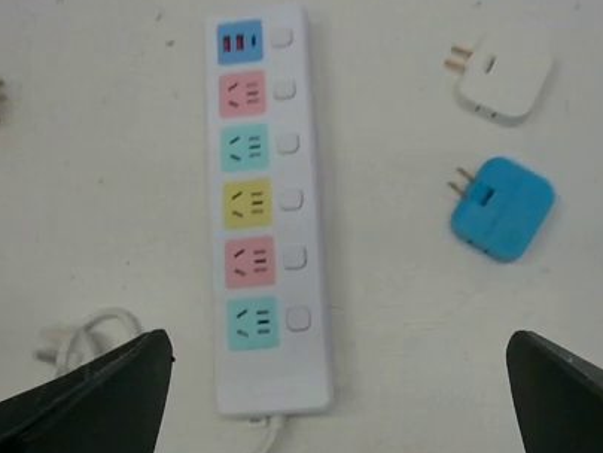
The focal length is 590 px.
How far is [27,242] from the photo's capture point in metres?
0.47

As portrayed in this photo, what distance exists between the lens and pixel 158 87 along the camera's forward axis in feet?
1.59

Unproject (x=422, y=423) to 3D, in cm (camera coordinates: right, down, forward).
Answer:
(8.2, 13.4, 38.5)

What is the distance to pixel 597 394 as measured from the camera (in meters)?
0.09

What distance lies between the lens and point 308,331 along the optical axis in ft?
1.27

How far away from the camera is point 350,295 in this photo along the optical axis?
0.42m

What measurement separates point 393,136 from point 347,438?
22.3 cm

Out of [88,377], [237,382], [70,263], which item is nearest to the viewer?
[88,377]

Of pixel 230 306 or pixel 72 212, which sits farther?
pixel 72 212

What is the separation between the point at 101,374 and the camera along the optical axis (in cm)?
11.1

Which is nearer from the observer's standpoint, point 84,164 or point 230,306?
point 230,306

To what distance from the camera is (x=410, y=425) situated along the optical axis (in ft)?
1.26

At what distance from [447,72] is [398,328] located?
200 millimetres

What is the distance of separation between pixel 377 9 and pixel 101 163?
0.25 m

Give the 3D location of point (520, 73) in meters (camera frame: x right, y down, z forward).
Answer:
(0.162, -0.112, 0.431)

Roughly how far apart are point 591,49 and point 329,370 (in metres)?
0.31

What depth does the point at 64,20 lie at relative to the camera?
0.51m

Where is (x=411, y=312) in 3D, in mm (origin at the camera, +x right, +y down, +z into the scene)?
(78, 61, 407)

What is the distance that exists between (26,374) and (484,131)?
0.38 meters

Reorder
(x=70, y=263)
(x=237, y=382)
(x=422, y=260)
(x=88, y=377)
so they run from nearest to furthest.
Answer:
(x=88, y=377), (x=237, y=382), (x=422, y=260), (x=70, y=263)

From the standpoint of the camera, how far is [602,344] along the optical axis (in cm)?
38.1

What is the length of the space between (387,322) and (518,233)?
11.0 centimetres

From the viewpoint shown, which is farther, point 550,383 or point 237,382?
point 237,382
